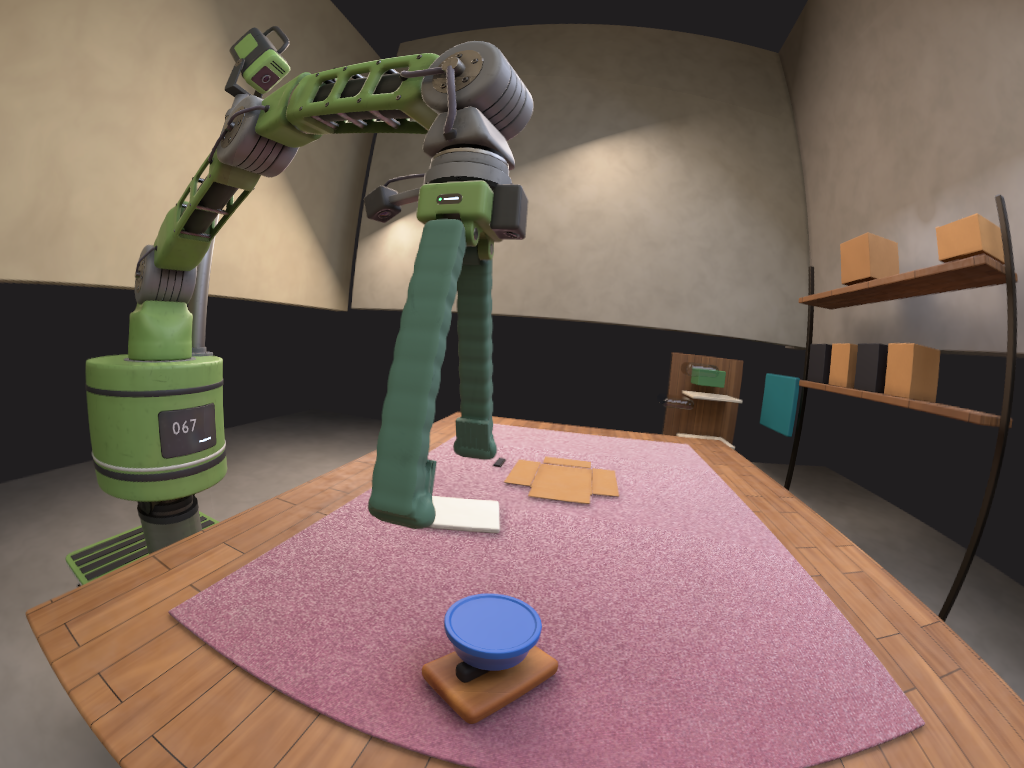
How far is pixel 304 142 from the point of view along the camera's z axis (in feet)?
1.305

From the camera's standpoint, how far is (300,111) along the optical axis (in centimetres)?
32.4

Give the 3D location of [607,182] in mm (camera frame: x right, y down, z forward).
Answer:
(652, -1375, 2390)

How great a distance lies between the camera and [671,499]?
37.09 inches

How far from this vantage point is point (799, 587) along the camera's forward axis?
49.3cm

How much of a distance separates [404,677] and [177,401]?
61.7 cm

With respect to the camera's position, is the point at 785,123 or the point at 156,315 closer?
the point at 156,315

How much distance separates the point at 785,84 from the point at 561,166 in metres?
2.150

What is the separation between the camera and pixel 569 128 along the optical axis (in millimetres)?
2398

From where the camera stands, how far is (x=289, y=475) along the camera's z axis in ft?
8.678

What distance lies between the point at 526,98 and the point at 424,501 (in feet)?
1.061

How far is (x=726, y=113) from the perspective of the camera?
2.142 m

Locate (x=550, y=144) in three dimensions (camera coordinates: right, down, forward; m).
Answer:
(0.274, -1.707, 2.437)

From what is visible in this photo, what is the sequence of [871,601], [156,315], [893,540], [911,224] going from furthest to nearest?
[893,540] → [911,224] → [156,315] → [871,601]

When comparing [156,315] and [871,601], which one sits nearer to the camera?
[871,601]

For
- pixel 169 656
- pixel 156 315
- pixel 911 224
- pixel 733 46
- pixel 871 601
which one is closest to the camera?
pixel 169 656

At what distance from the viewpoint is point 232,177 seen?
42.8 cm

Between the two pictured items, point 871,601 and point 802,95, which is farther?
point 802,95

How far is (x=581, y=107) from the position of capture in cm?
236.2

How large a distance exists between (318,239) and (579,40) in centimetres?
266.8

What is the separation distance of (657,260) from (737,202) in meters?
0.772

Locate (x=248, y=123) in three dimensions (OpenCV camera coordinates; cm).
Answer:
(-34.4, -34.0, 35.1)

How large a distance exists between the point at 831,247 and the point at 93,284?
160.46 inches
